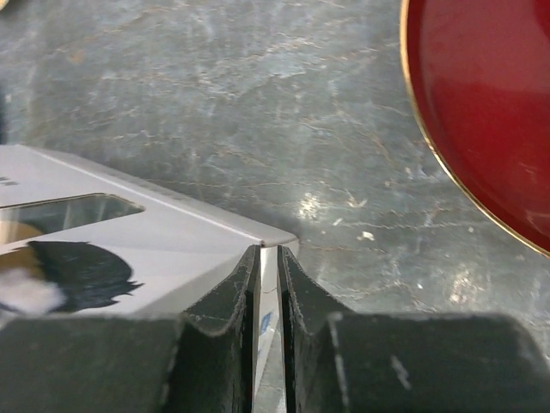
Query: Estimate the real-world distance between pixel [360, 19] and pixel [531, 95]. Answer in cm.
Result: 11.8 cm
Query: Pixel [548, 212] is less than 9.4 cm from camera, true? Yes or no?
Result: no
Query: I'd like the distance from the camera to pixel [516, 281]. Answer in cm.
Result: 19.9 cm
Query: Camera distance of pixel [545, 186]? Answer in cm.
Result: 18.7 cm
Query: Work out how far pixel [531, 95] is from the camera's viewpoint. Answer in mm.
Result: 193 mm
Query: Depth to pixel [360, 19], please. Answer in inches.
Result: 9.2 in
